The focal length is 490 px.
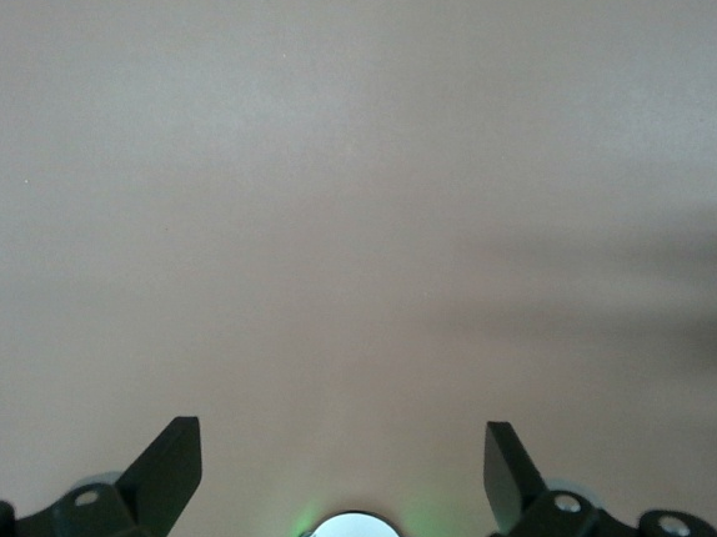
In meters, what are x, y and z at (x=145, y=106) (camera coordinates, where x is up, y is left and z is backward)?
(0.205, 0.269, -0.616)

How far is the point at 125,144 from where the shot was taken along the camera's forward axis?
62.8cm

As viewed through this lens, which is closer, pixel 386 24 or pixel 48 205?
pixel 386 24

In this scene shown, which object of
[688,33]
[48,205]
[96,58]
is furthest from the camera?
[48,205]

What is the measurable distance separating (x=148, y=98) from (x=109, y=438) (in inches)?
19.20

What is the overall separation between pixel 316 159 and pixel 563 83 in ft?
1.027

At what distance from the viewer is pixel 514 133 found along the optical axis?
0.584m

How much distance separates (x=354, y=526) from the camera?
0.709m

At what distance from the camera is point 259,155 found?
2.021 feet

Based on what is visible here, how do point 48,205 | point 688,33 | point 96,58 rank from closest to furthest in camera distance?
point 688,33 → point 96,58 → point 48,205

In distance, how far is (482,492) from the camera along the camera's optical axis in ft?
2.244

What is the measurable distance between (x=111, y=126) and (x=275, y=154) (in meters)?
0.215

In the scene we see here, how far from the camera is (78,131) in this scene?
2.066 feet

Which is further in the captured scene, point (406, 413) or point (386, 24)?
point (406, 413)

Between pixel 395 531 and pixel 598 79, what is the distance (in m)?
0.673

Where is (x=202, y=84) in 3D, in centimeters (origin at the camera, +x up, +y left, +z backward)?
(22.9, 19.3, -60.4)

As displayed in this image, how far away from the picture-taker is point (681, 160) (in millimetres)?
573

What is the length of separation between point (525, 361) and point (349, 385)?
9.45 inches

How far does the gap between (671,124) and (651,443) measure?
0.423 m

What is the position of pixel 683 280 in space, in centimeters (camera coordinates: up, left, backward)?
(-1.5, -41.6, -60.1)

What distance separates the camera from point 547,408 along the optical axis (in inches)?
25.58

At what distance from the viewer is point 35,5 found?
1.975 feet

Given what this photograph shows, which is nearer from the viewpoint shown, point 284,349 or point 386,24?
point 386,24
